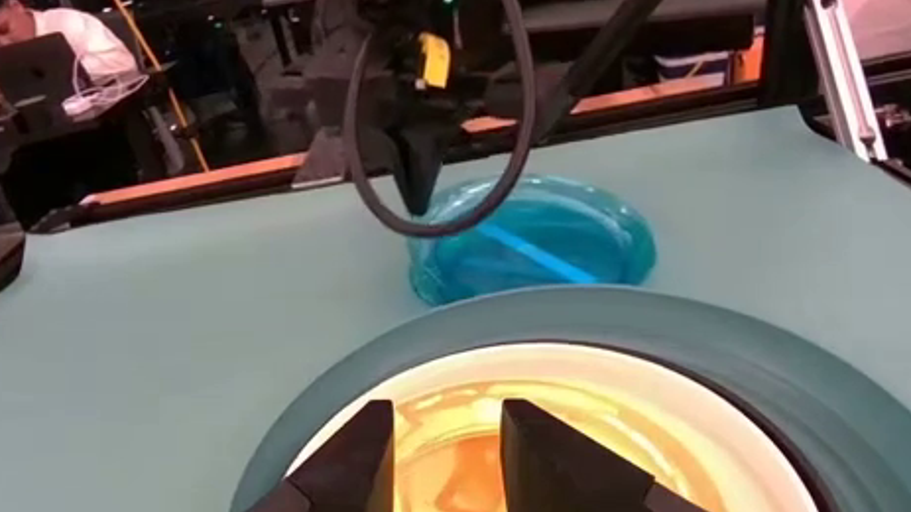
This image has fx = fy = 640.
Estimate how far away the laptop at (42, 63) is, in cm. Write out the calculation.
Real size ≈ 27.6 cm
Edge pixels: (1, 92), (69, 46)
Apparent size = √((69 − 1)² + (92 − 46)²) = 82 px
Depth = focal length × real size ÷ apparent size = 640 × 27.6 ÷ 82 = 215.4 cm
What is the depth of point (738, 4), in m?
0.72
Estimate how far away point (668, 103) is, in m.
0.59
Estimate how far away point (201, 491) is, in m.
0.33
